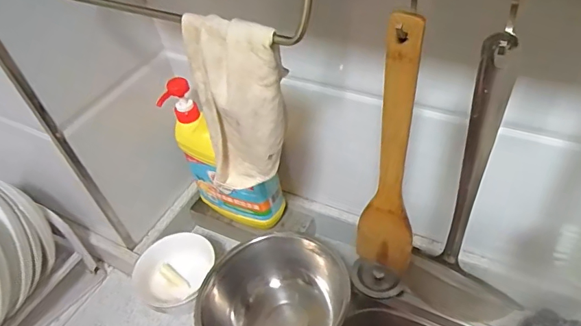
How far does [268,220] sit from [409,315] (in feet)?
0.831

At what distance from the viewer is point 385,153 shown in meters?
0.393

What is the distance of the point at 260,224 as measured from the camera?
0.705 m

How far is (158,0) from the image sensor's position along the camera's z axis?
24.62 inches

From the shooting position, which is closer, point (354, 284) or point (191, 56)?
point (191, 56)

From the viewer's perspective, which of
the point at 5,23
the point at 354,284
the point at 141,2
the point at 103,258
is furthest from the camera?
the point at 103,258

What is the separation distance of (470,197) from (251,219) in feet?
1.324

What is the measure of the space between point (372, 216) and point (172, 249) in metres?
0.378

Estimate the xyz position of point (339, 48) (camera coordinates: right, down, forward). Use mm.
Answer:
(57, -128, 504)

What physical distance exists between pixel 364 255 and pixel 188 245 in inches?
12.73

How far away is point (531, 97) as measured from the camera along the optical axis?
16.95 inches

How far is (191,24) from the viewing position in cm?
37.9

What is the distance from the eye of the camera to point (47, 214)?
0.670 m

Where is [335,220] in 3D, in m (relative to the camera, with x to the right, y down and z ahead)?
(0.077, 0.097, 0.741)

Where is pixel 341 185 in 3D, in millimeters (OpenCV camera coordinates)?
(81, 35, 692)

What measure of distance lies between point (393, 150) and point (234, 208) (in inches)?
14.82

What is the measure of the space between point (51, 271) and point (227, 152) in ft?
1.288

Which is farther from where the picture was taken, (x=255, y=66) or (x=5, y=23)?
(x=5, y=23)

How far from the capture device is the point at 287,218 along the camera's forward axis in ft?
2.418

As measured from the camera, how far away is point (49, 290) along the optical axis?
0.681m

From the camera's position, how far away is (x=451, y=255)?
0.431m

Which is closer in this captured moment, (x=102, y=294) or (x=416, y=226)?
(x=416, y=226)

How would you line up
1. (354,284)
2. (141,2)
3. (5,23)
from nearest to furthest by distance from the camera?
(5,23)
(141,2)
(354,284)
